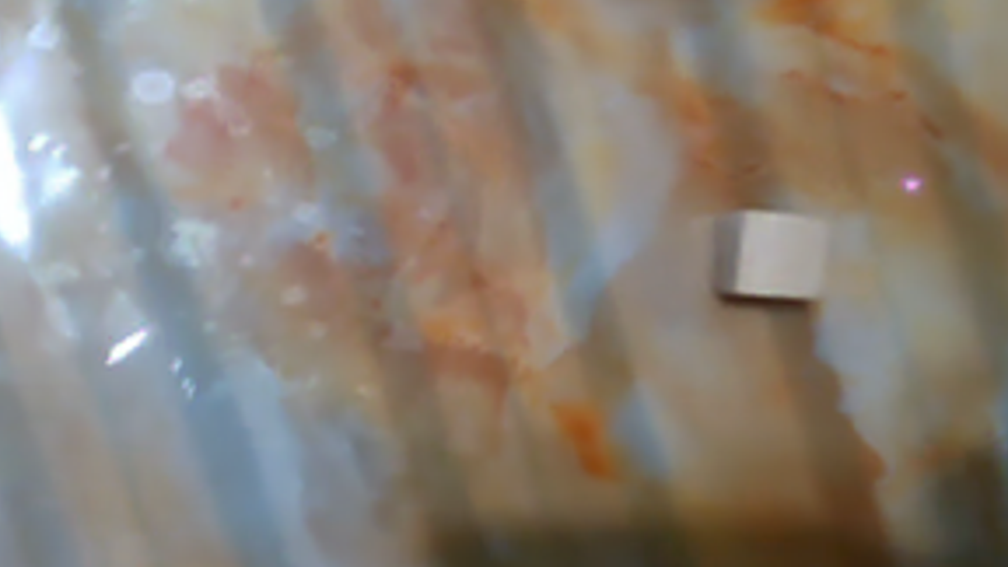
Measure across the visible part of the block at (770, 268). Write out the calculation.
Physical size ≈ 2.0 cm
Endpoints: (770, 211), (770, 302)
Size in the image = 302 - 211 = 91 px
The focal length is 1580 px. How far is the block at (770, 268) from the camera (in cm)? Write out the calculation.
Distance from the camera = focal length · physical size / size in the image = 1580 · 2.0 / 91 = 34.7 cm
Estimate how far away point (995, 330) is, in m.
0.372
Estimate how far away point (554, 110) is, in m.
0.360
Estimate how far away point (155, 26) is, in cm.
35.3
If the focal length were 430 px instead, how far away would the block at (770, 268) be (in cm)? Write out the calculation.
Distance from the camera = focal length · physical size / size in the image = 430 · 2.0 / 91 = 9.5 cm
